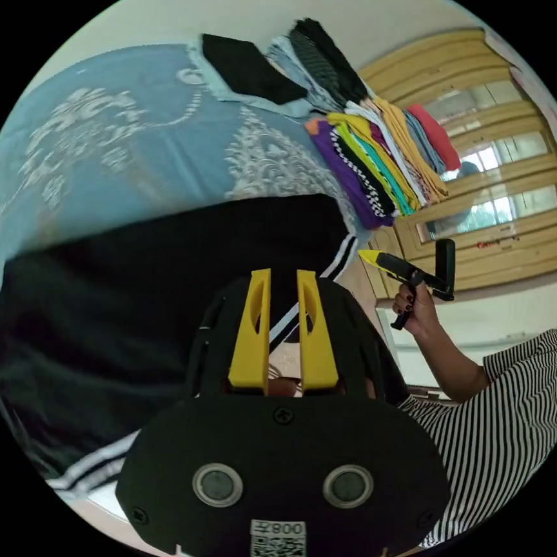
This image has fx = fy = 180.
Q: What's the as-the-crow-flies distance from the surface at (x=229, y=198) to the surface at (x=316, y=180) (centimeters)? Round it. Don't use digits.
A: thirty-five centimetres
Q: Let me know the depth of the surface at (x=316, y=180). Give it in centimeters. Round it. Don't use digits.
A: fifty-seven centimetres
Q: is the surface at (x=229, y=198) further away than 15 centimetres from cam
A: yep
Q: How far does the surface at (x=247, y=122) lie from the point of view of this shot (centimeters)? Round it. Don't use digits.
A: forty-three centimetres
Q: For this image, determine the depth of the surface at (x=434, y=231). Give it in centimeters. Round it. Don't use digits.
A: one hundred thirty-eight centimetres
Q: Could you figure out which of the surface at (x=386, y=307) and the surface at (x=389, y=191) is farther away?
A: the surface at (x=386, y=307)
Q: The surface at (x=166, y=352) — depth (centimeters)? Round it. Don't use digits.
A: twenty-four centimetres
